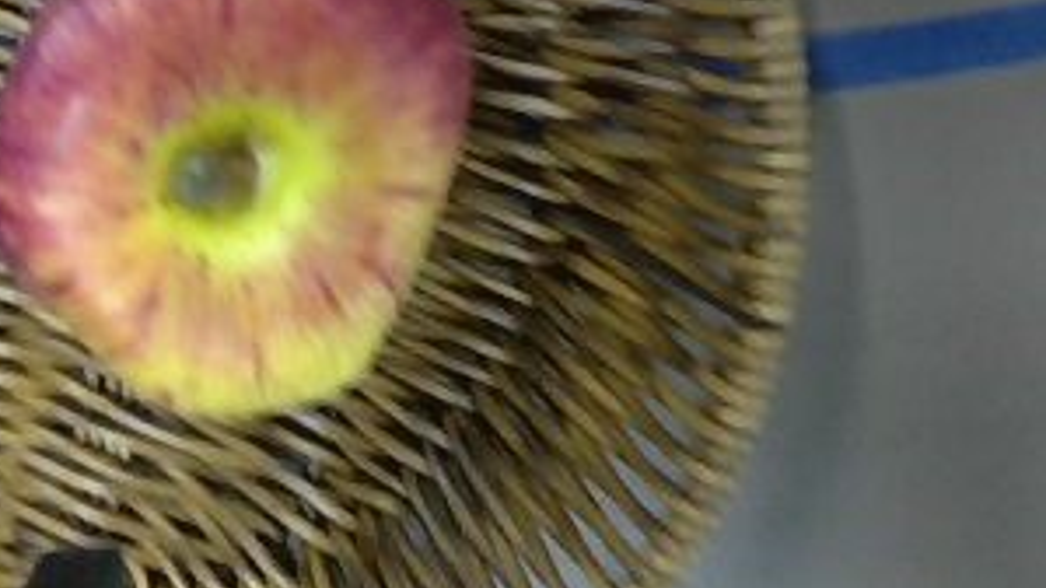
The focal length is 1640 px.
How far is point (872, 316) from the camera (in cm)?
29.7
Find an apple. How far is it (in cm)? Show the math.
Pixel: (232, 99)
Opposite edges: (23, 49), (426, 244)
Apparent span = √((426 − 23)² + (244 − 49)²) = 448 px
Physical span ≈ 6.1 cm
Distance from the camera = focal length × physical span ÷ apparent span = 1640 × 6.1 ÷ 448 = 22.3 cm
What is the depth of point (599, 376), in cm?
27.4
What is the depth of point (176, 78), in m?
0.219
